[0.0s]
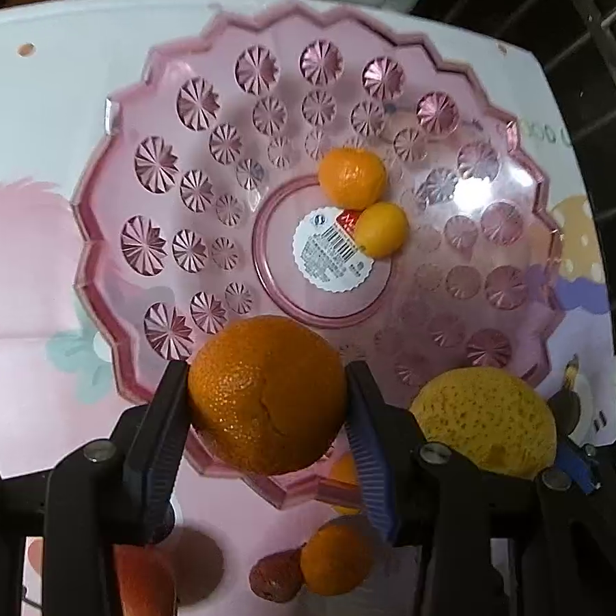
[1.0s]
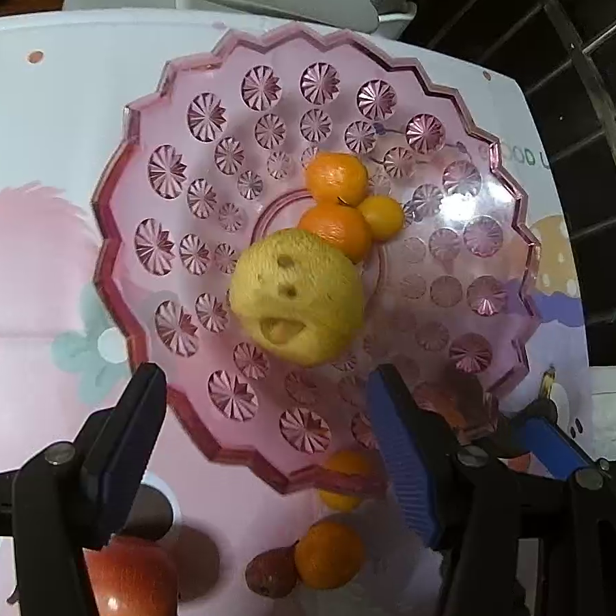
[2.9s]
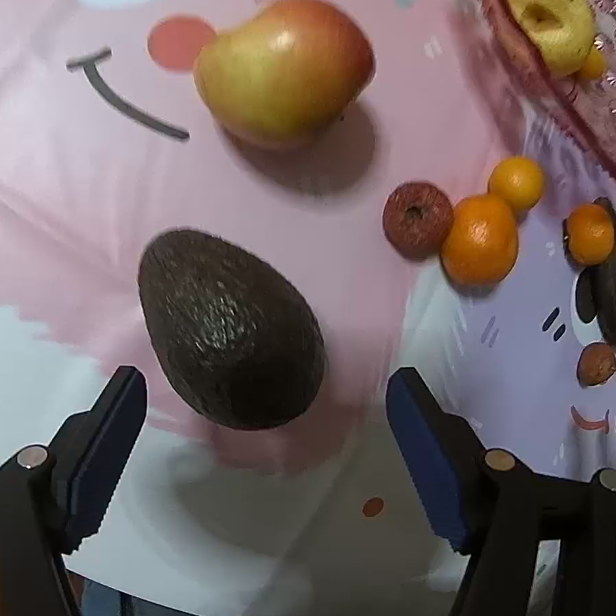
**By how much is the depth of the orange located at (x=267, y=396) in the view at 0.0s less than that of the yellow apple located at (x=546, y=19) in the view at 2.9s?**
0.081 m

